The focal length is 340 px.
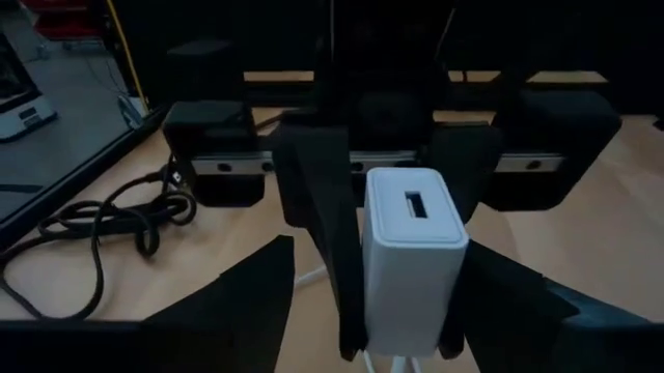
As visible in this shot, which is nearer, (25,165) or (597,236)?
(597,236)

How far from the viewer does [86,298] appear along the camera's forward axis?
26.9 cm

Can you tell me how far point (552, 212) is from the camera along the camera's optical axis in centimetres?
32.5

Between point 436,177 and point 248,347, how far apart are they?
0.212 ft

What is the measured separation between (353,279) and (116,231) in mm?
302

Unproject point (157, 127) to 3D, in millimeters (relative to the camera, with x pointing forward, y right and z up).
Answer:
(503, -267, 93)

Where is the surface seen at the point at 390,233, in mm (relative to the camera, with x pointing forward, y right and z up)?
(82, 14, -11)

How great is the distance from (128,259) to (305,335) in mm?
184

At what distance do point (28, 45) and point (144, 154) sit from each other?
15.974ft

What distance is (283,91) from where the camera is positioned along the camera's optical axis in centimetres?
57.7

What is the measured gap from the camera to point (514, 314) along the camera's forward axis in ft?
0.224

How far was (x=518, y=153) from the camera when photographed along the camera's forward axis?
149 millimetres

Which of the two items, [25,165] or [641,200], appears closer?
[641,200]

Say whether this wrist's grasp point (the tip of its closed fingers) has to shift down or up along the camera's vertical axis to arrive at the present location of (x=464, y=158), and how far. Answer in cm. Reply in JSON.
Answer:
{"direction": "up", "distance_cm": 3.2}

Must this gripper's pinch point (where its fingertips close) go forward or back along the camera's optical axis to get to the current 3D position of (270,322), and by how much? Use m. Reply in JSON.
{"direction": "back", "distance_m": 0.030}

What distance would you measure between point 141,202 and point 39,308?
13.0 centimetres

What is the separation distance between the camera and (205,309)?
6.1cm

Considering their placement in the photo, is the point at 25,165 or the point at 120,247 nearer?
the point at 120,247

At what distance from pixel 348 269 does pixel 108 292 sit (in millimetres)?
265

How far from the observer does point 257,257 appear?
8.6cm

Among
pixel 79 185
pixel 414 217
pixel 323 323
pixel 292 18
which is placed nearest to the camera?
pixel 414 217

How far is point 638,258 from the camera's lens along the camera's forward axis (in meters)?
0.276

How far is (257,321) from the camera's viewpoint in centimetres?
7.1

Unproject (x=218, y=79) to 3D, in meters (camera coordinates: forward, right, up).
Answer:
(0.313, -0.109, 0.103)

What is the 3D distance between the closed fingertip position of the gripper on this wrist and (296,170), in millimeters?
46

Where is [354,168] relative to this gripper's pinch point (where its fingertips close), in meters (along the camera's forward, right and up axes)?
(0.039, -0.002, 0.028)

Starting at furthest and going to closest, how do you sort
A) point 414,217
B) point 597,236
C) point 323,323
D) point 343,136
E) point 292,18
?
point 292,18 > point 597,236 > point 323,323 > point 343,136 > point 414,217
